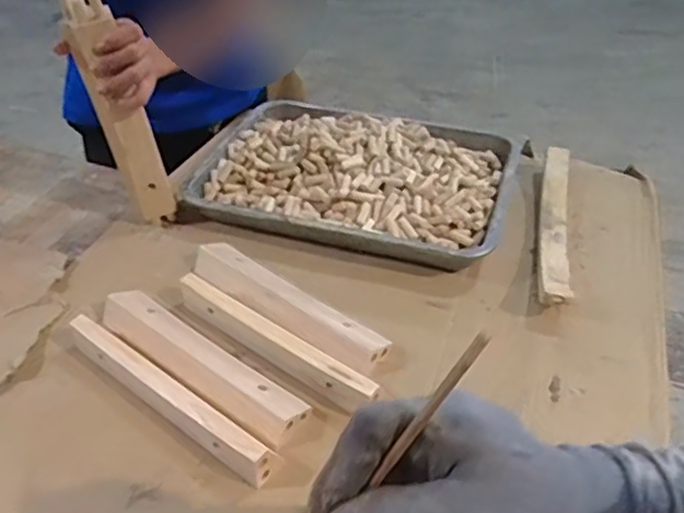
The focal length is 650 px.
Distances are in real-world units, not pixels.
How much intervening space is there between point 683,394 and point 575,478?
1.544 m

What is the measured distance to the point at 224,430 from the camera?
0.542 m

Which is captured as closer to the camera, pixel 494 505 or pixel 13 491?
pixel 494 505

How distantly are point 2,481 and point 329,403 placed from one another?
282mm

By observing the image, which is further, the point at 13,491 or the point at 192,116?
the point at 192,116

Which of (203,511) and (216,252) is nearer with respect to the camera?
(203,511)

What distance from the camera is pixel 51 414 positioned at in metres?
0.594

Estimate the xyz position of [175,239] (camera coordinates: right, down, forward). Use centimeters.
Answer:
(-20.6, -2.1, 80.2)

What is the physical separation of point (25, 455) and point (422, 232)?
0.461m

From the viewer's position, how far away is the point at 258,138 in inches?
35.68

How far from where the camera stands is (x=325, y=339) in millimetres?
641

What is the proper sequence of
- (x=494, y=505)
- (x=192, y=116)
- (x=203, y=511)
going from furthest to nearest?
(x=192, y=116), (x=203, y=511), (x=494, y=505)

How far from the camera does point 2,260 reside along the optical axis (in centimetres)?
74.4

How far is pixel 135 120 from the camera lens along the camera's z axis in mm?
710

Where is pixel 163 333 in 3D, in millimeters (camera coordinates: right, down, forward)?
(-177, 77, 642)

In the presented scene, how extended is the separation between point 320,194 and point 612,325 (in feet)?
1.179

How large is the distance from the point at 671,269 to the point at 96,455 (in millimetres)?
1885

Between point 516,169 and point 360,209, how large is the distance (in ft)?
0.779

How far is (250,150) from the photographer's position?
0.872 meters

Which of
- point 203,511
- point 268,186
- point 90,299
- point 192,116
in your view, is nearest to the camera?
point 203,511

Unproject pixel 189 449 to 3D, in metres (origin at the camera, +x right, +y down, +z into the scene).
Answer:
(-0.134, 0.170, 0.571)

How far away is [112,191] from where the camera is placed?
0.883m

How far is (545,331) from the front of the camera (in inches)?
26.64
